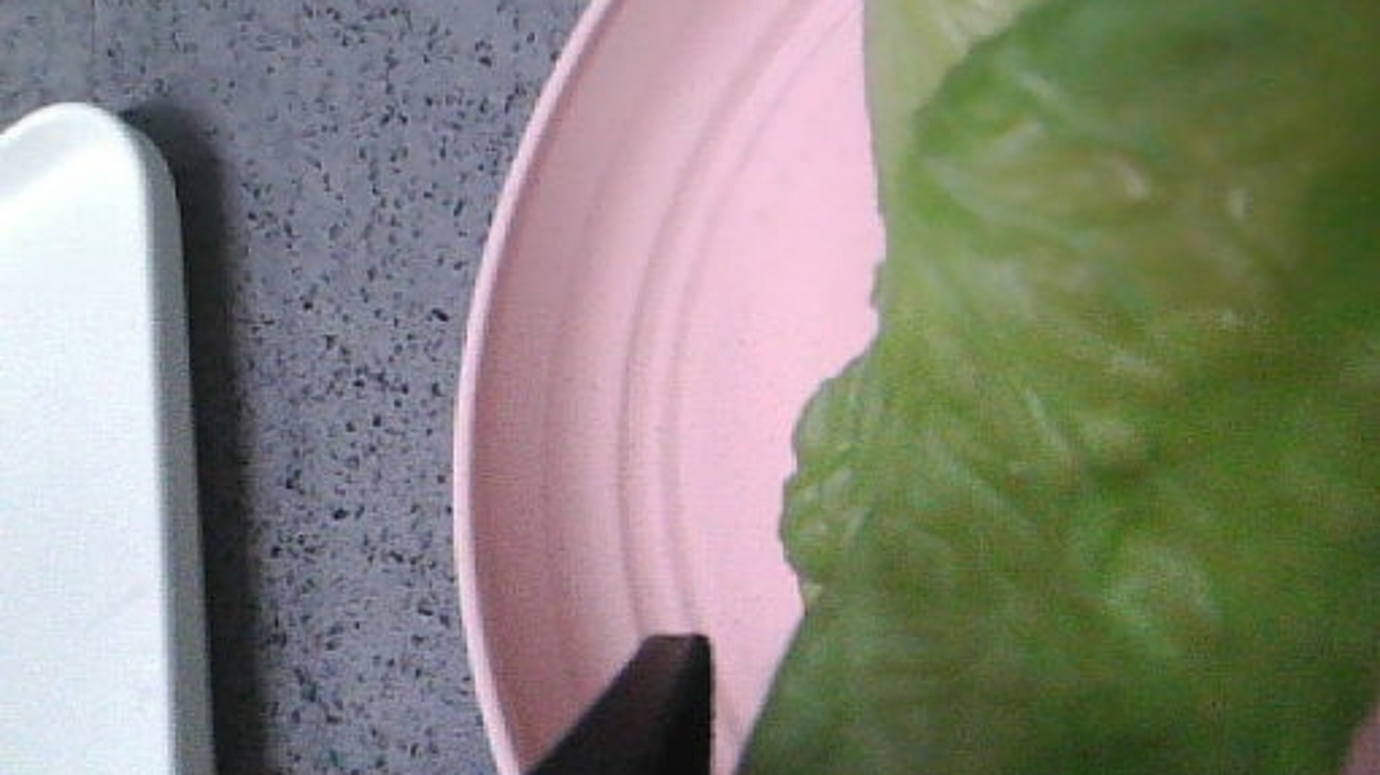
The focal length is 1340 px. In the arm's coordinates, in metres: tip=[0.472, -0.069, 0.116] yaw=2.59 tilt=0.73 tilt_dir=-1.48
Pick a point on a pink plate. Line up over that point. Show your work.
Pink plate: pixel (681, 252)
Spot straight below the gripper: (864, 738)
Offset right in the picture: about -0.056 m
Offset up in the picture: about 0.068 m
Picture right, in the arm's axes = (cos(yaw), sin(yaw)) = (cos(2.59), sin(2.59)) = (-0.852, 0.524)
Picture up, in the arm's axes = (-sin(yaw), cos(yaw)) = (-0.524, -0.852)
Move = offset right * picture right + offset up * picture up = -0.056 * (-0.852, 0.524) + 0.068 * (-0.524, -0.852) = (0.012, -0.087) m
Target = tip + move = (0.472, -0.069) + (0.012, -0.087) = (0.484, -0.156) m
Distance to move = sqrt(0.012^2 + (-0.087)^2) = 0.088 m
Lined up before moving (within 0.02 m)? 0.088 >= 0.02, so no
